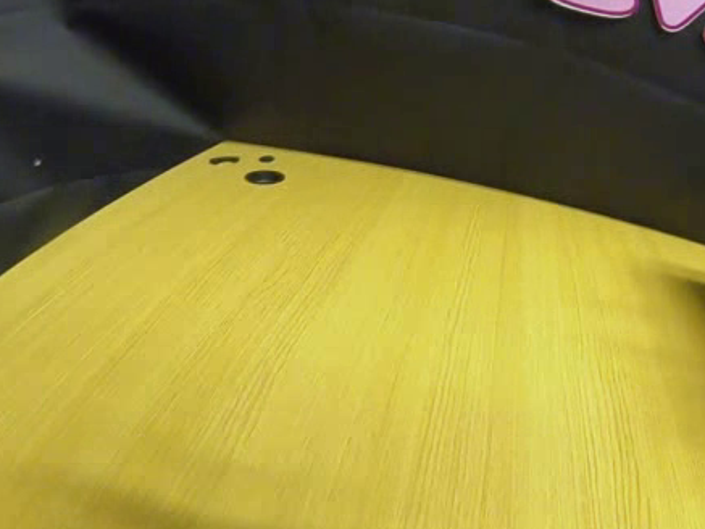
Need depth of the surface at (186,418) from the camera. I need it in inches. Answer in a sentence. The surface at (186,418) lies at roughly 12.5 in from the camera.
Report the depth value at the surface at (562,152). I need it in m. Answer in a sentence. The distance from the camera to the surface at (562,152) is 0.650 m.
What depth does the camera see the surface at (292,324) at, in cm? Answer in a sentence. The camera sees the surface at (292,324) at a depth of 42.1 cm.
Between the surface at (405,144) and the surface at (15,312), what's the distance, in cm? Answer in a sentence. The distance from the surface at (405,144) to the surface at (15,312) is 54.4 cm.
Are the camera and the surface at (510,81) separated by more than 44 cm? Yes
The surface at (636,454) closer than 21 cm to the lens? No
